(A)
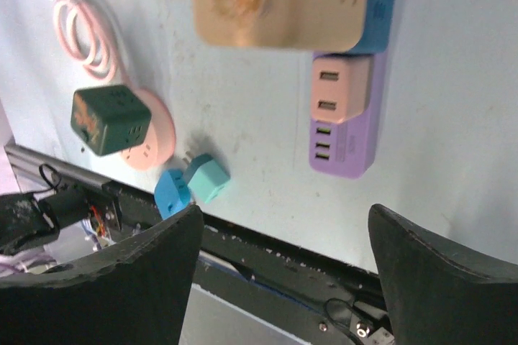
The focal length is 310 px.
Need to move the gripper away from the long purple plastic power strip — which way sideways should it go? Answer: left
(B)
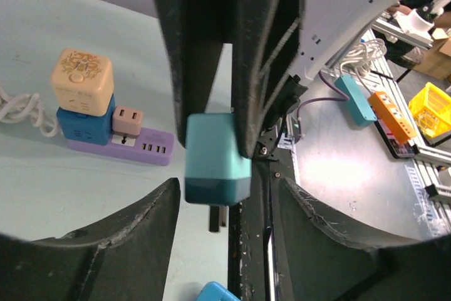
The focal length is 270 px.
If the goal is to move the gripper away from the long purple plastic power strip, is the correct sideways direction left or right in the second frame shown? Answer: right
